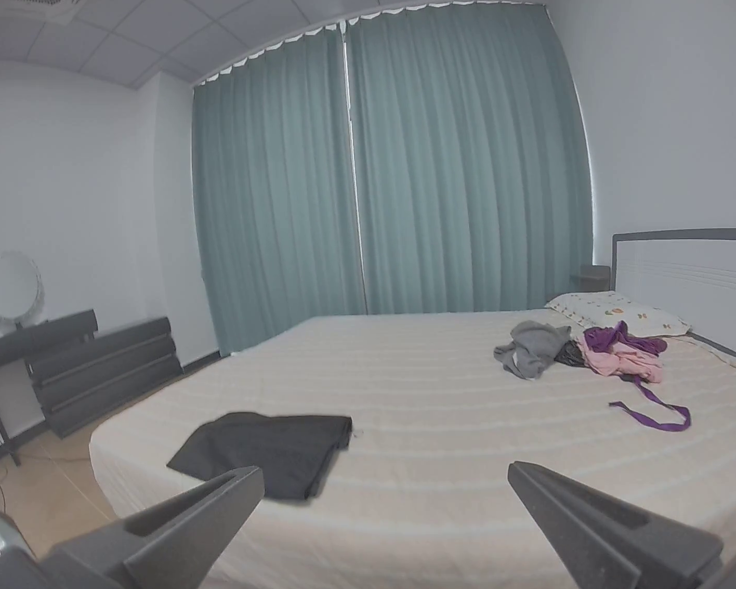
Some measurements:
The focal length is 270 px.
closest to lens, pixel x=196, y=344 or pixel x=416, y=120: pixel x=416, y=120
nearer to lens (pixel x=230, y=320 / pixel x=411, y=99): pixel x=411, y=99
pixel x=230, y=320 → pixel x=504, y=239 length (cm): 245
depth at pixel x=504, y=239 (cm): 173
true distance pixel x=334, y=133 to pixel x=416, y=120 (cm): 61
pixel x=334, y=133 depth from viewpoint (cm): 193
measured depth of pixel x=462, y=201 (cm): 177
est. distance pixel x=196, y=344 to pixel x=462, y=201 (cm): 255
